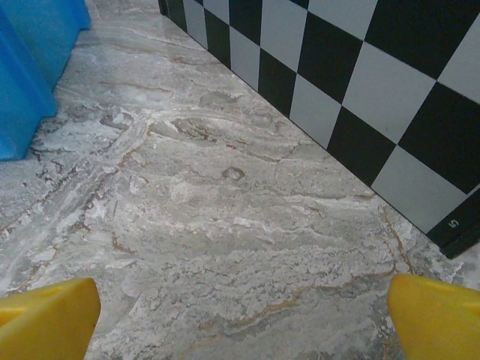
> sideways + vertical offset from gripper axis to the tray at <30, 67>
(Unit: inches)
left: 5.5 inches, up: 2.3 inches
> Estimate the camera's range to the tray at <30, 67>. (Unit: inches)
around 7.5 inches
